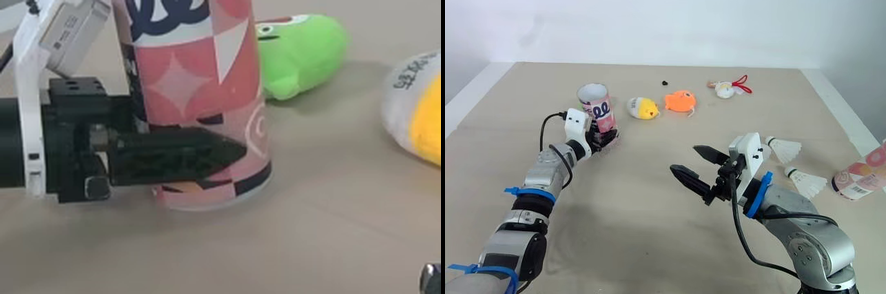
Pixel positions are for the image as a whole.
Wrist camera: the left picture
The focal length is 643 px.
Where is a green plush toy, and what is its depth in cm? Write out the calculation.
Position in the image: (304, 51)
Opposite edges: (300, 15), (307, 90)
Span in pixels = √((307 − 300)² + (90 − 15)²) = 75 px
True span ≈ 5.2 cm
Depth = focal length × true span ÷ span in pixels = 643 × 5.2 ÷ 75 = 44.6 cm
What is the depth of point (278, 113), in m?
0.425
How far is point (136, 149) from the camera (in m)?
0.313
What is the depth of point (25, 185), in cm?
32.7
